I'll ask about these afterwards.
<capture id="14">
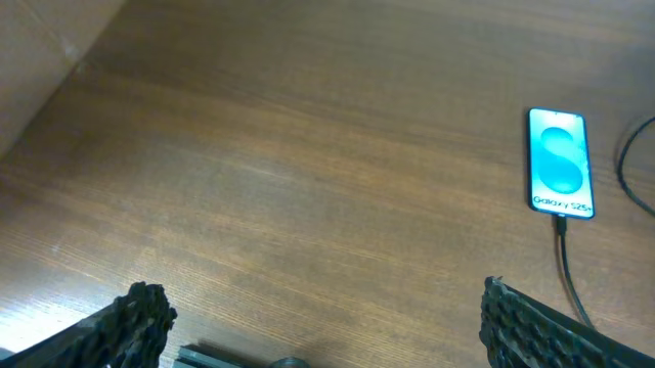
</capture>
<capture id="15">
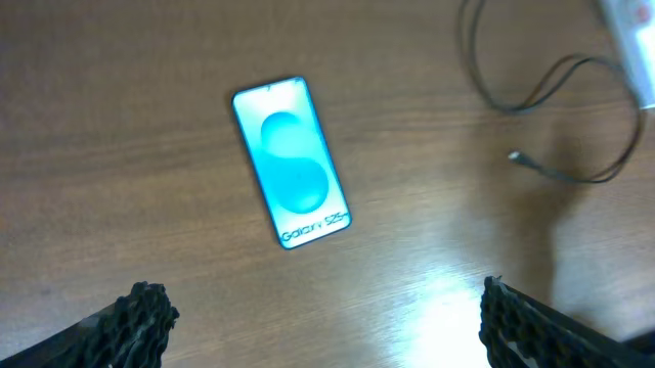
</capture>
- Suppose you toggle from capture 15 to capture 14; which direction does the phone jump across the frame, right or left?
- right
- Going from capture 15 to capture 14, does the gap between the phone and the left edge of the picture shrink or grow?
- grow
